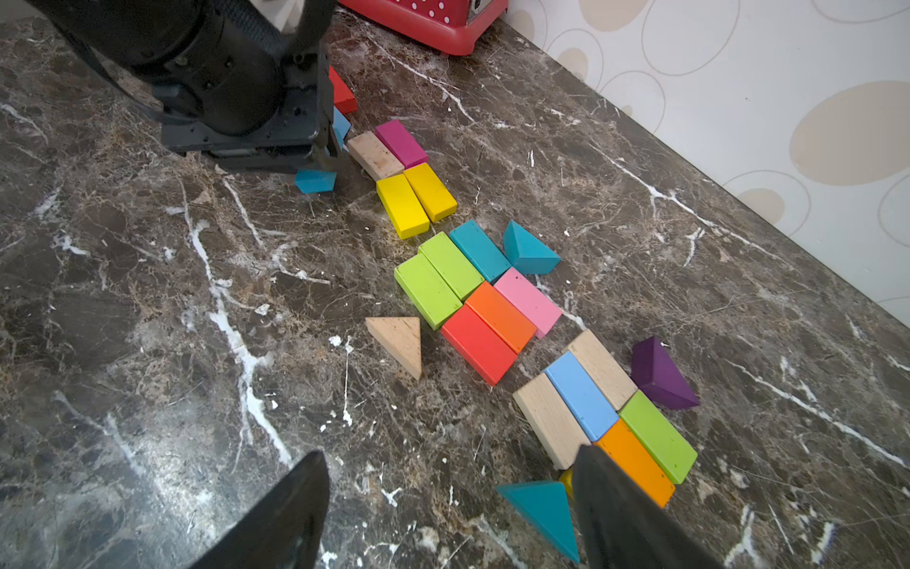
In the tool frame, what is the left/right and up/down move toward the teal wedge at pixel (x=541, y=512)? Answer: It's 0.055 m right and 0.124 m down in the gripper's frame.
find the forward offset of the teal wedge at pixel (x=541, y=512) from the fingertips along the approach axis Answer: I'd say 0.058 m.
